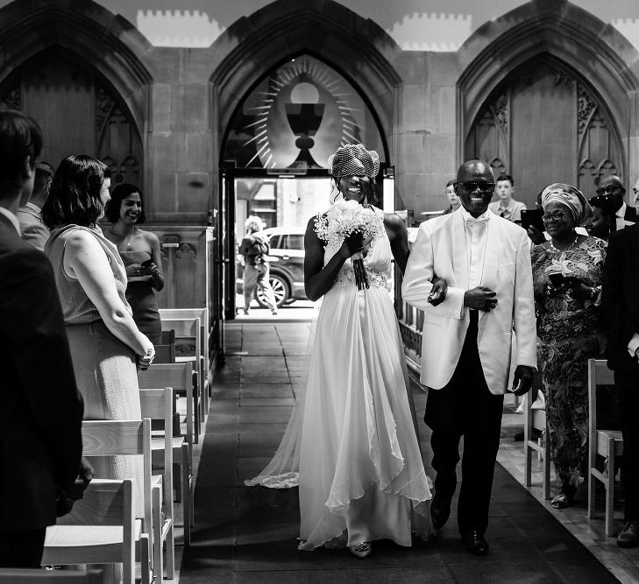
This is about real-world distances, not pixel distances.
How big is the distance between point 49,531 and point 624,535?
2584 millimetres

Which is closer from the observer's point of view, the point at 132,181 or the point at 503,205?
the point at 503,205

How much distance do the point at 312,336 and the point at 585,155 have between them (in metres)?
7.91

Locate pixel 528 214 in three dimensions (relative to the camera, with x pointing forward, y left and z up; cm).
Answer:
(598, -127, 47)

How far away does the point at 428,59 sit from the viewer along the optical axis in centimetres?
1131

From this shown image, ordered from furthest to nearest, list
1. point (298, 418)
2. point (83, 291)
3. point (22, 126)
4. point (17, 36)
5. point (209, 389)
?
point (17, 36)
point (209, 389)
point (298, 418)
point (83, 291)
point (22, 126)

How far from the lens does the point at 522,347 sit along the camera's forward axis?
416cm

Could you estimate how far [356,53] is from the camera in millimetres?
11570

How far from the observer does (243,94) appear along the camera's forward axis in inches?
456

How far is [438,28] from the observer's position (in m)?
11.3

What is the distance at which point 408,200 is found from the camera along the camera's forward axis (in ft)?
37.3

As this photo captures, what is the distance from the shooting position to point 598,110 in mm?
11773

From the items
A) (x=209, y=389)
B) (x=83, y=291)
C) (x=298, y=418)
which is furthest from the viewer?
(x=209, y=389)

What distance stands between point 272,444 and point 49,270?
4.72m

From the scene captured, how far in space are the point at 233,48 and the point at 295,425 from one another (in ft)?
22.6

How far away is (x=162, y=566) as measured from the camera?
3877 millimetres

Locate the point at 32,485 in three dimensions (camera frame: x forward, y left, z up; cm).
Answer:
(204, 59, -40)

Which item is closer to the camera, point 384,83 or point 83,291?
point 83,291

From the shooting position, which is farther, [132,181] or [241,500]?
[132,181]

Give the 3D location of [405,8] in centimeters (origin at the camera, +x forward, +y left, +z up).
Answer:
(1126, -98, 324)

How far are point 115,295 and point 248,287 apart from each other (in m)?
12.0

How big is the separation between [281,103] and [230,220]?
1817 mm

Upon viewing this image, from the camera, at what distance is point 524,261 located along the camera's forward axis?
167 inches
